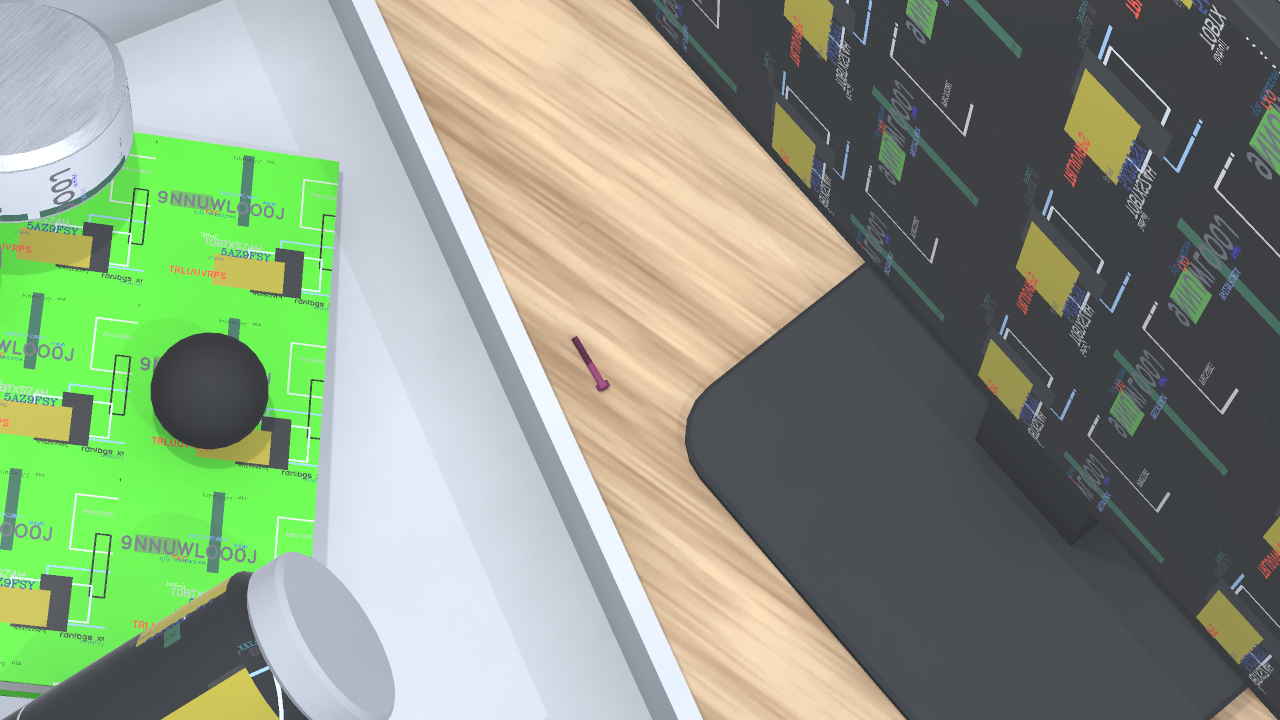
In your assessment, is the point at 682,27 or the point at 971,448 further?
the point at 971,448

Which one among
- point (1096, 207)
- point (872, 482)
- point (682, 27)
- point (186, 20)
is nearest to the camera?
point (1096, 207)

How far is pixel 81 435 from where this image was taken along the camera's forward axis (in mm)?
1014

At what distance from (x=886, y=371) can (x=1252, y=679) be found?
205 mm

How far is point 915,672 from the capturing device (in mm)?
1039

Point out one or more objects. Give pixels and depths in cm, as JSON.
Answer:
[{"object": "bolt", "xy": [590, 365], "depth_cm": 108.4}]

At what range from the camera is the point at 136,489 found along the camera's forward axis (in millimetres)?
1009

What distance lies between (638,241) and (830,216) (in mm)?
127

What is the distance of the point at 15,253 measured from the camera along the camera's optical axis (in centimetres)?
104.2

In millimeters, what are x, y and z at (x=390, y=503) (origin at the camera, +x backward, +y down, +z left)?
(-1069, 56, 97)

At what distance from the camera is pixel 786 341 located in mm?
1080

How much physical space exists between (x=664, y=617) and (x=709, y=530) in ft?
0.126

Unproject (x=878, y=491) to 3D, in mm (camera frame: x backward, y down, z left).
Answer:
(-1061, 50, -92)

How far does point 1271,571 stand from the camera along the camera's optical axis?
852 millimetres

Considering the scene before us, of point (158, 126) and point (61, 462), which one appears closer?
point (61, 462)

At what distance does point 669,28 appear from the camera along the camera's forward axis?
3.313 feet

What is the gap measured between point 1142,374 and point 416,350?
35.0 centimetres

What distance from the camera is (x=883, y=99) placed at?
2.840 ft
